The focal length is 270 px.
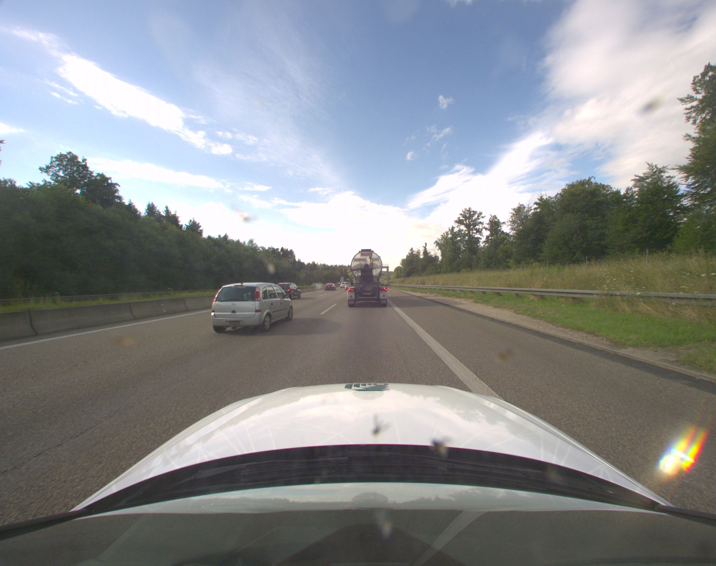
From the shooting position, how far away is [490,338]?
6.86 metres

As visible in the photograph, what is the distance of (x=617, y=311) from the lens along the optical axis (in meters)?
8.48

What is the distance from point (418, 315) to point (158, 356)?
9.10 metres

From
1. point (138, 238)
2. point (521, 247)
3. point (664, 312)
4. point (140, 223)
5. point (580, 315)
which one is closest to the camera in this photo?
point (664, 312)

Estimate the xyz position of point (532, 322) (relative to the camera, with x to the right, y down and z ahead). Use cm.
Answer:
(576, 137, 907)

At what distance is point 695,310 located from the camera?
22.9ft

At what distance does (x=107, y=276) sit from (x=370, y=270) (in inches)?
1493

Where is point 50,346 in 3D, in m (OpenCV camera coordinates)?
(-8.10, 1.67, 6.93)

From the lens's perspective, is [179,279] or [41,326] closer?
[41,326]

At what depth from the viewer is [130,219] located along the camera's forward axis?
39.7m

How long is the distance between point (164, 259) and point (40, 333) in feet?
135

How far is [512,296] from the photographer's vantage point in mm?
16185

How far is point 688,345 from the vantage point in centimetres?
533

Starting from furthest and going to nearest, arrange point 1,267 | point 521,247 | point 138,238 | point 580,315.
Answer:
1. point 521,247
2. point 138,238
3. point 1,267
4. point 580,315

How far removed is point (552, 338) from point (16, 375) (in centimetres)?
1129

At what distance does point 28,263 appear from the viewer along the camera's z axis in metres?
24.7

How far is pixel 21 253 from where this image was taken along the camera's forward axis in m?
27.5

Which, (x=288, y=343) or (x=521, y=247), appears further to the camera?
(x=521, y=247)

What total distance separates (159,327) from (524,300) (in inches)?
638

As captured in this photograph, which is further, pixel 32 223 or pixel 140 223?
pixel 140 223

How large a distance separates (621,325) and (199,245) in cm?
6137

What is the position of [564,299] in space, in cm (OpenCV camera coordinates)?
(899, 81, 1198)

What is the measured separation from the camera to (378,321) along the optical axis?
402 inches
